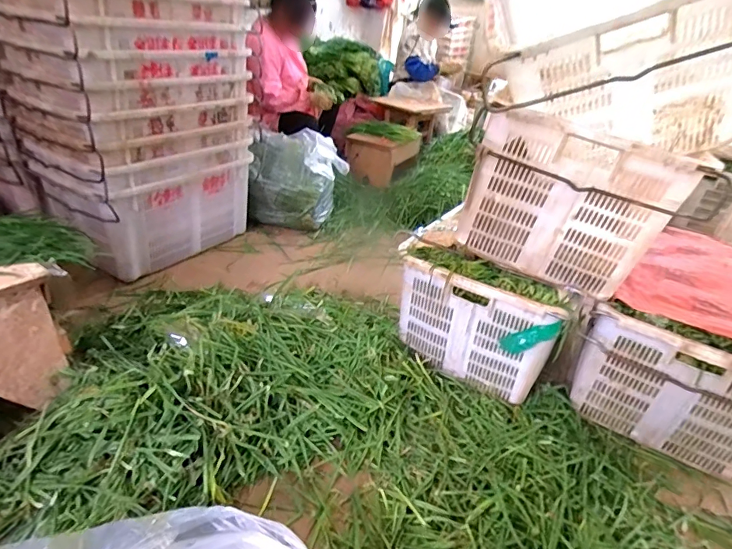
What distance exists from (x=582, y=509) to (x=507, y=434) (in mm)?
218

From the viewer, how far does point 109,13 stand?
1.100m

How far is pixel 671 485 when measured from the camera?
3.291 feet

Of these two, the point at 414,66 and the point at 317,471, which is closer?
the point at 317,471

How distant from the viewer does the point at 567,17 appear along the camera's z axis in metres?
1.205

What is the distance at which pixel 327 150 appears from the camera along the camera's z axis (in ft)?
6.034

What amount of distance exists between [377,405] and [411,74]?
81.40 inches

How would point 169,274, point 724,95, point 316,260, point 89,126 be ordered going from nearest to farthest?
point 724,95
point 89,126
point 169,274
point 316,260

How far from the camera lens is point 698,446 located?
3.346 ft

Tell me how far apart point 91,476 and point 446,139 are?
6.951 feet

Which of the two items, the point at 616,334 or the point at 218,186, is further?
the point at 218,186

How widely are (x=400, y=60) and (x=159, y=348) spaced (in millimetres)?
2147

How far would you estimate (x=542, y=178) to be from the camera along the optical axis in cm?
92.2

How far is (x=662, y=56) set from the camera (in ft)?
2.435

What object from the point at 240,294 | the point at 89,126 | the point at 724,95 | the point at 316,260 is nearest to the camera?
the point at 724,95

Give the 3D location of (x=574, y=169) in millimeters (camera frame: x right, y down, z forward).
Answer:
(414, -209, 883)

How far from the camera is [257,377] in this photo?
1036 mm

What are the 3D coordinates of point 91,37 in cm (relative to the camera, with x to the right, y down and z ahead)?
(-66.6, -57.6, 107.9)

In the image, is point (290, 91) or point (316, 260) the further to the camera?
point (290, 91)

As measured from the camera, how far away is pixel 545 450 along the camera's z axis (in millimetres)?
980

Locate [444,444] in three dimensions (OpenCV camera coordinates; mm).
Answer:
(185, 399, 1042)

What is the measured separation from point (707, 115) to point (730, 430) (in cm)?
66.6

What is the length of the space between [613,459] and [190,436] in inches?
36.60
